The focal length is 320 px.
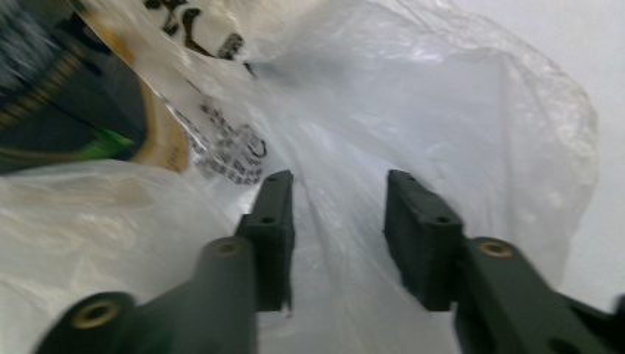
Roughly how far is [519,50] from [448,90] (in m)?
0.042

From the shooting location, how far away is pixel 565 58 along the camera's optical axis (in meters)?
0.148

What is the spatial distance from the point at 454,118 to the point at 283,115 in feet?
0.241

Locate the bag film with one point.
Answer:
(456, 126)

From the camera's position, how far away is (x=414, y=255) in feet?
0.253

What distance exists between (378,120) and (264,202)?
0.251 feet

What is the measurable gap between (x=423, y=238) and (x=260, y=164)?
73 millimetres

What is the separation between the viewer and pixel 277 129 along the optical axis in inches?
5.25

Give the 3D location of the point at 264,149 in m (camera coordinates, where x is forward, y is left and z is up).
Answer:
(0.129, 0.019, 0.011)

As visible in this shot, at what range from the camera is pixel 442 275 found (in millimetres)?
73

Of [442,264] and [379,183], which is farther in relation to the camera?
[379,183]

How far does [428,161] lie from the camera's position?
5.34 inches

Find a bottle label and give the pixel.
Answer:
(67, 95)

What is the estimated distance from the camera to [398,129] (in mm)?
138

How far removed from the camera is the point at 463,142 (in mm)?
135

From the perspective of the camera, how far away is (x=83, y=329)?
5.1 centimetres

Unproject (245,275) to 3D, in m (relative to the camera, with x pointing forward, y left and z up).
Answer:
(0.061, 0.013, -0.019)
